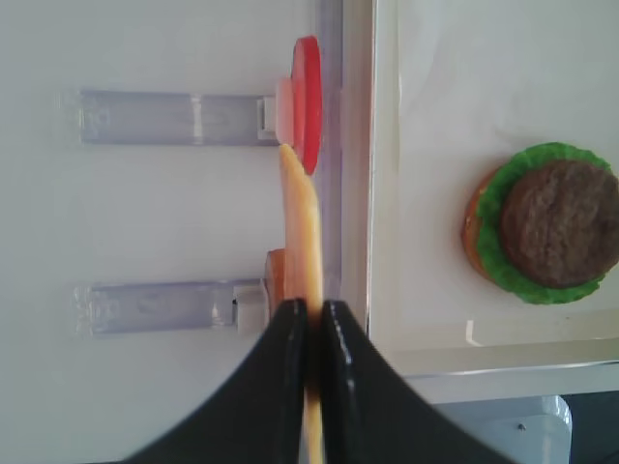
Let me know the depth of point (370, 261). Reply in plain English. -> Estimated at 0.341 m.
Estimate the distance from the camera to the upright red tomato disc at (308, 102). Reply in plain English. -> Estimated at 0.258 m.
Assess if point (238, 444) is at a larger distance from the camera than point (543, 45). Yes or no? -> no
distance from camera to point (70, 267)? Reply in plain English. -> The depth is 0.315 m.
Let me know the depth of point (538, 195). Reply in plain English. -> 0.319 m or so.
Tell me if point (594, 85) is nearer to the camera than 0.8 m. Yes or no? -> yes
